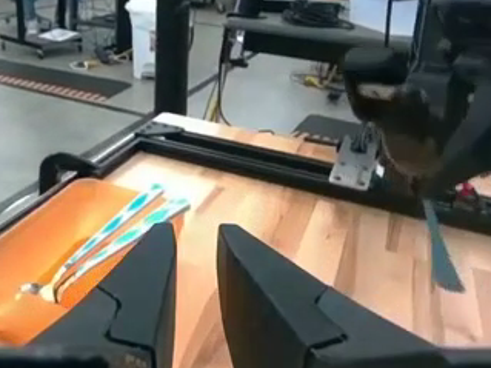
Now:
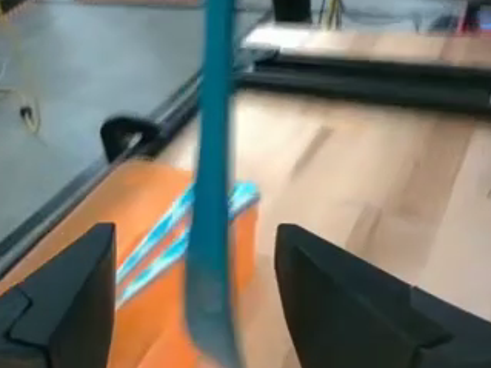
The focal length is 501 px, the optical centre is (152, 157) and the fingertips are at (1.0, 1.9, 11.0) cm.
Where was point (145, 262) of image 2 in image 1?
[100, 246]
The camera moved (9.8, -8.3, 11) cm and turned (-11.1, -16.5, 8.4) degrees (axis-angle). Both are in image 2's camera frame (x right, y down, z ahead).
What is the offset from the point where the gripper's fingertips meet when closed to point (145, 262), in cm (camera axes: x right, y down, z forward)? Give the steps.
In image 1: (100, 246)
Lens distortion: small
With the camera's turn undone = (100, 246) rotated by (11.1, 16.5, -8.4) degrees = (252, 144)
Shift in y = 144 - 262 = -118 px
Pixels from centre = 144 - 157 = -13 px
Depth = (focal length * move down - pixels from centre * move ahead) / shift = (501 * (-8.3) - (-13) * 11) / (-118) = (-4158.3 - (-143)) / (-118) = -4015.3 / (-118) = 34.0 cm
Right of the camera = (x - centre x) * depth / focal length = (145 - 152) * 34.0 / 501 = -0.5 cm
Down from the camera = (y - centre y) * depth / focal length = (262 - 157) * 34.0 / 501 = 7.1 cm
From the fingertips = (right, down, depth) - fingertips = (-0.5, 7.1, 34.0) - (1.0, 1.9, 11.0) = (-1.5, 5.2, 23.0) cm
Between the fingers? no
